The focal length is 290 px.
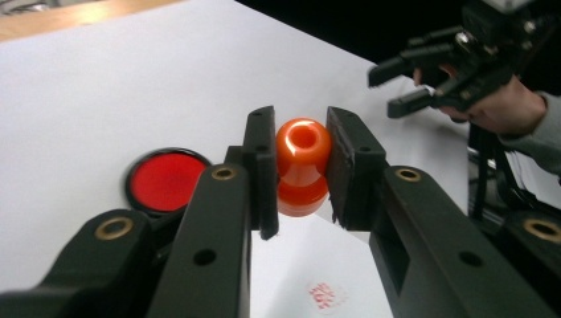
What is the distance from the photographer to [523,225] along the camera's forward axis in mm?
62

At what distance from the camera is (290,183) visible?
0.349 feet

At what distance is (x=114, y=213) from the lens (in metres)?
0.063

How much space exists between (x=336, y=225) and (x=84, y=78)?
285 millimetres

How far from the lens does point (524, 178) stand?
75.5 cm

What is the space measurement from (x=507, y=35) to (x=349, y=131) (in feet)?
0.863

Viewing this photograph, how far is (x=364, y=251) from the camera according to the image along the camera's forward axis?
22.4 centimetres

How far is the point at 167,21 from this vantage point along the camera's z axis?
418mm

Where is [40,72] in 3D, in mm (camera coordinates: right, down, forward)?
(-237, -86, 281)

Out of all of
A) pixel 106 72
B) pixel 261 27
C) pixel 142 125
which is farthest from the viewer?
pixel 261 27

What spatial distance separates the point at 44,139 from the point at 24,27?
8.87 inches

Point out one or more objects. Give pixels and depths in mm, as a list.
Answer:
- orange stamp (302, 164): 99 mm

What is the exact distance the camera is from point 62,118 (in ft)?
0.809

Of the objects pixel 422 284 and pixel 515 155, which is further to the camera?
pixel 515 155

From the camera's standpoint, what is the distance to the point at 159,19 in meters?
0.416

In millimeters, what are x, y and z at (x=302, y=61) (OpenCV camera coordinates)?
(32, -145, 428)

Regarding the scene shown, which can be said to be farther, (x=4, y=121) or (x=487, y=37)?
(x=487, y=37)

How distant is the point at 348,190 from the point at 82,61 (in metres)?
0.342
